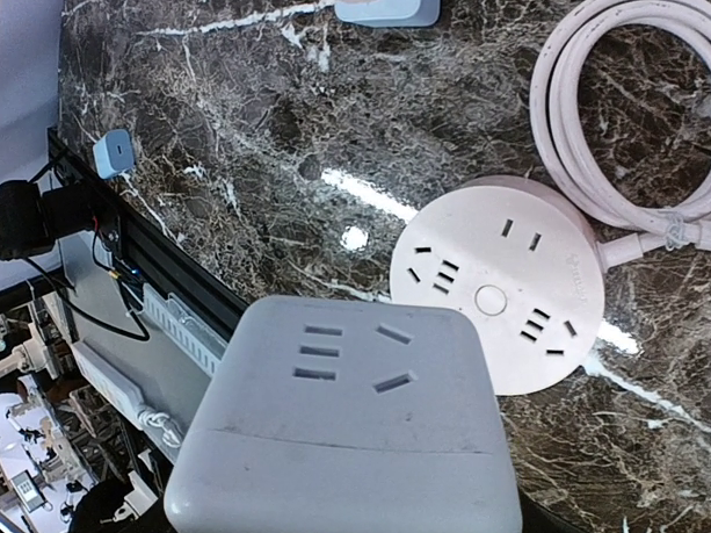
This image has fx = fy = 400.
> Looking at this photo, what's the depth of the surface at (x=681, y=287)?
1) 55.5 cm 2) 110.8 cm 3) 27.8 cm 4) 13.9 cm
4
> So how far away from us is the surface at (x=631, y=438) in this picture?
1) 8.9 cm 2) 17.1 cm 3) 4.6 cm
2
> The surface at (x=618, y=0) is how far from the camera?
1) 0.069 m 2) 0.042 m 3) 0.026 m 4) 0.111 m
4
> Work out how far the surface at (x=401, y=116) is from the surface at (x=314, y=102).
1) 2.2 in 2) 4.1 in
1
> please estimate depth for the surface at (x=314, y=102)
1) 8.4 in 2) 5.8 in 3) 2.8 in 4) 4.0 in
1
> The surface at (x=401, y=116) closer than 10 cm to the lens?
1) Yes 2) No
2
